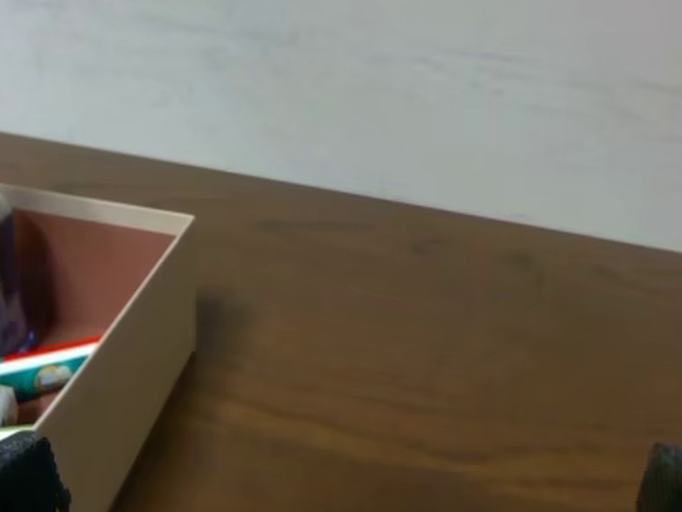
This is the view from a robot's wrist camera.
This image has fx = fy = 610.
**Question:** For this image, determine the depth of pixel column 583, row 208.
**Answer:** 58.2 cm

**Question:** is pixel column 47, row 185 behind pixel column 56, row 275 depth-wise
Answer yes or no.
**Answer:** yes

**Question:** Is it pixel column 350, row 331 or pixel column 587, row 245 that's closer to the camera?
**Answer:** pixel column 350, row 331

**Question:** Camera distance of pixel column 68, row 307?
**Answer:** 37.9 cm

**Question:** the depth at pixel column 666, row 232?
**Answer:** 57.8 cm

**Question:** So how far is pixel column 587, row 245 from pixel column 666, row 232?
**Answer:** 7.5 cm

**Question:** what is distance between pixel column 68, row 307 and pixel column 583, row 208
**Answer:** 45.9 cm

